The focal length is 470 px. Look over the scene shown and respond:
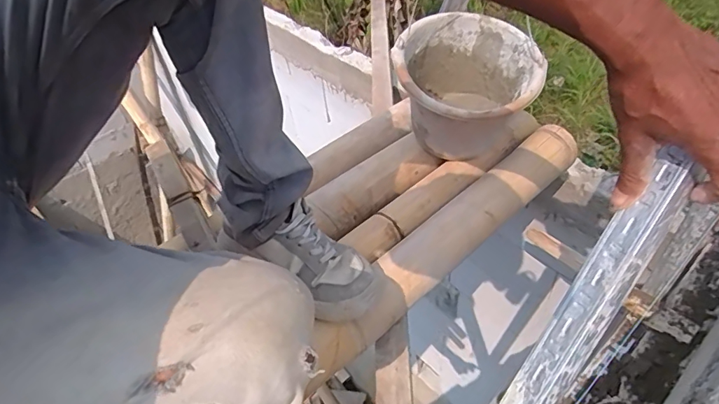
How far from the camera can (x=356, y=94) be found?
4.642 feet

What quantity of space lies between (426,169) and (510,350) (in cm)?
101.2

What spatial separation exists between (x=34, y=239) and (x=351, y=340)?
371 mm

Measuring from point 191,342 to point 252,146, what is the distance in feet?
0.867

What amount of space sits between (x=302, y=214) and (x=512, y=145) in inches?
17.32

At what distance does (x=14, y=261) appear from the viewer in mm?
359

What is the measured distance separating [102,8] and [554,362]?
18.61 inches

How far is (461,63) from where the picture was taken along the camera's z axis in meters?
0.834

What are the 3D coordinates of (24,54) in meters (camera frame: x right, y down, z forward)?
(-0.279, -0.124, 0.412)

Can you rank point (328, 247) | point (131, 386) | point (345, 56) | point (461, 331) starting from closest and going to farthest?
point (131, 386)
point (328, 247)
point (345, 56)
point (461, 331)

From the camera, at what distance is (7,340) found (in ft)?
1.059

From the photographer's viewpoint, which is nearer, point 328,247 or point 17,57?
point 17,57

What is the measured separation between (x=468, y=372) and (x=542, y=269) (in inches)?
36.74

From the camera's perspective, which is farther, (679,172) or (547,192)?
(547,192)

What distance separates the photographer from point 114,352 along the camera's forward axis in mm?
320

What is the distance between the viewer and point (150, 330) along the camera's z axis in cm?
32.4

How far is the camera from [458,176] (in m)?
0.810

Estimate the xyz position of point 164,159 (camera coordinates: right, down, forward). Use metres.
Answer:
(-0.333, -0.074, 0.830)

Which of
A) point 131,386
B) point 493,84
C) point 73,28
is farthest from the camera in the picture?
point 493,84

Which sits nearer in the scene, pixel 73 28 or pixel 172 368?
pixel 172 368

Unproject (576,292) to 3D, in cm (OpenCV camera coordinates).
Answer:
(17.9, 7.5, 37.2)

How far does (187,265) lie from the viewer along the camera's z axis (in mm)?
364

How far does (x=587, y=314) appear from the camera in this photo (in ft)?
1.184
